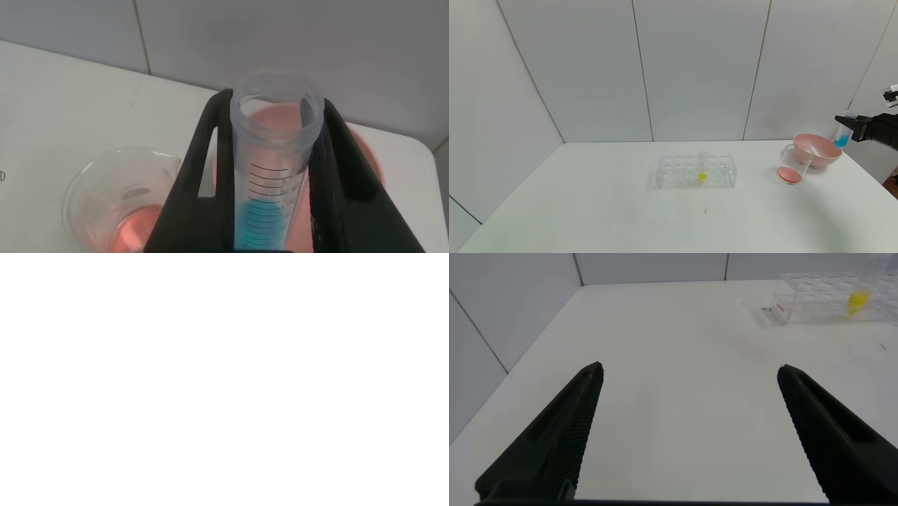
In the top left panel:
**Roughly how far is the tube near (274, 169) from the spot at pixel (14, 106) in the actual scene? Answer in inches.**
about 15.8 in

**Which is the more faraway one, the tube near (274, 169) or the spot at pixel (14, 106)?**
the spot at pixel (14, 106)

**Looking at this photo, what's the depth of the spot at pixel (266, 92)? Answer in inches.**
about 4.7 in

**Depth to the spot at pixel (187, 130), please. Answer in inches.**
about 14.9 in

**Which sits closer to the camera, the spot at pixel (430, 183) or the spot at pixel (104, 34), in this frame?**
the spot at pixel (430, 183)

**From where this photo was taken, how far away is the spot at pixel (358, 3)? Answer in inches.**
about 10.7 in

